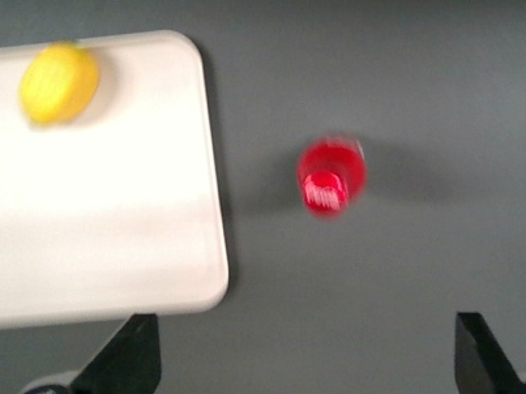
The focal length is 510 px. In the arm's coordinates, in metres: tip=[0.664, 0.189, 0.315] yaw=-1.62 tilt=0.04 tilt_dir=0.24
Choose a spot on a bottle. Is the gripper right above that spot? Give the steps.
Bottle: at (325, 174)
Going straight down, the gripper lands at: (323, 209)
Error right in the picture ≈ 0.002 m
Error up in the picture ≈ 0.023 m
Picture right, in the arm's axes = (cos(yaw), sin(yaw)) = (cos(-1.62), sin(-1.62)) = (-0.049, -0.999)
Picture up, in the arm's axes = (-sin(yaw), cos(yaw)) = (0.999, -0.049)
Move = error right × picture right + error up × picture up = 0.002 × (-0.049, -0.999) + 0.023 × (0.999, -0.049) = (0.023, -0.003) m
New position = tip + move = (0.664, 0.189) + (0.023, -0.003) = (0.687, 0.186) m
Distance to move = √(0.023² + (-0.003)²) = 0.023 m
Lined up (within 0.02 m)? 0.023 ≥ 0.02, so no
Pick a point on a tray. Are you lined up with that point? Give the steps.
Tray: at (85, 219)
Going straight down, the gripper lands at: (323, 209)
Error right in the picture ≈ -0.232 m
Error up in the picture ≈ -0.036 m
Picture right, in the arm's axes = (cos(yaw), sin(yaw)) = (cos(-1.62), sin(-1.62)) = (-0.049, -0.999)
Picture up, in the arm's axes = (-sin(yaw), cos(yaw)) = (0.999, -0.049)
Move = error right × picture right + error up × picture up = -0.232 × (-0.049, -0.999) + (-0.036) × (0.999, -0.049) = (-0.025, 0.234) m
New position = tip + move = (0.664, 0.189) + (-0.025, 0.234) = (0.639, 0.423) m
Distance to move = √((-0.025)² + 0.234²) = 0.235 m
Lined up (within 0.02 m)? 0.235 ≥ 0.02, so no
